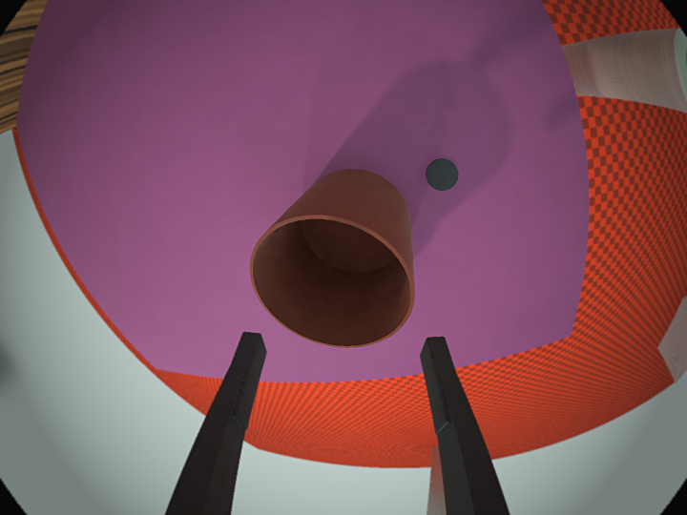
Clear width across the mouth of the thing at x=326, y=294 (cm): 8.5
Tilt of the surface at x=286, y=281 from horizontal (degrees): 90
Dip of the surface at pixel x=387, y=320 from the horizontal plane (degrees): 90
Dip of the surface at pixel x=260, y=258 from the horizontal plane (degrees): 90
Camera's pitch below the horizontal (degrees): 55
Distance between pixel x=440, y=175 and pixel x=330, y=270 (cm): 11.6
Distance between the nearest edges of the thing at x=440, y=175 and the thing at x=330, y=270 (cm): 2.1
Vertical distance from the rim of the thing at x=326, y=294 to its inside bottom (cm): 7.9
